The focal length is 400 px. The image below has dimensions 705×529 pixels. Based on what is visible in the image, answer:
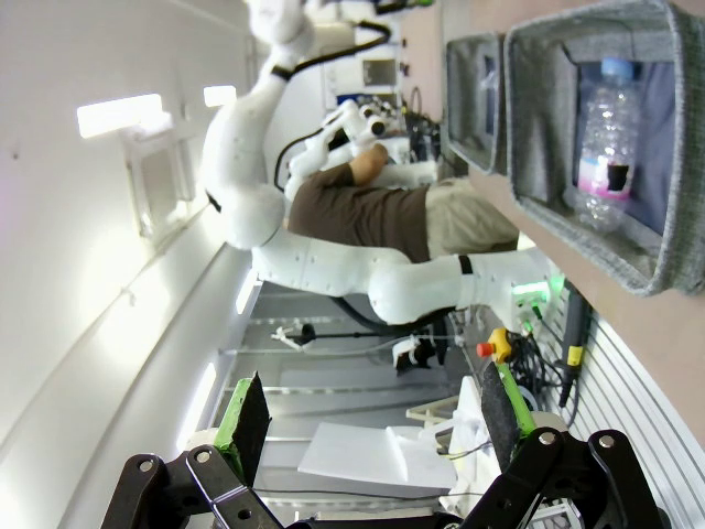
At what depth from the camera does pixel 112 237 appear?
84.48 inches

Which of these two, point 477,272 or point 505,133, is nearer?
point 505,133

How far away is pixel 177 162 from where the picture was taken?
3.092 m

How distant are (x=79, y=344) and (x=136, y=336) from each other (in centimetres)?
56.5

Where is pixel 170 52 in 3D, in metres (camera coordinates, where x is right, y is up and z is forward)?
(-1.529, 1.895, 2.822)

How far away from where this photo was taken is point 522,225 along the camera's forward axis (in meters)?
0.629

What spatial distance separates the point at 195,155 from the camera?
345.4 centimetres

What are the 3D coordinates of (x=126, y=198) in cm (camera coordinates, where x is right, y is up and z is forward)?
(-145.2, 49.6, 230.9)

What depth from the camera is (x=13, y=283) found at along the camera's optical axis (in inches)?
52.24

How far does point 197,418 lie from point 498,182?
3185mm

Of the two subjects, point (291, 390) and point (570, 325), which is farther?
point (291, 390)

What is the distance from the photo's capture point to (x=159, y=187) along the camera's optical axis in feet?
9.049

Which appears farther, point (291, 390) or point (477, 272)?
point (291, 390)

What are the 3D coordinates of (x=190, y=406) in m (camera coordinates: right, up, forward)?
(-1.307, -1.065, 3.003)

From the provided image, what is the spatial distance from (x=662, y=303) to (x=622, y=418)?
0.342m

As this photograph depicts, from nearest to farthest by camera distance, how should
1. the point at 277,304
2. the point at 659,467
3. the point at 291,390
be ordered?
the point at 659,467 < the point at 291,390 < the point at 277,304

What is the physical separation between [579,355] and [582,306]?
0.094 metres

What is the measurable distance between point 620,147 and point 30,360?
2.086 metres

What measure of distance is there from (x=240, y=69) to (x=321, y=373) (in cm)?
400.2

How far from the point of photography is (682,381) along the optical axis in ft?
0.844

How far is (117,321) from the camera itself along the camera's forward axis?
2.139 m

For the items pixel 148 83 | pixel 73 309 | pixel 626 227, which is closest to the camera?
pixel 626 227

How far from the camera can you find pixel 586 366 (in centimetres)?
65.4
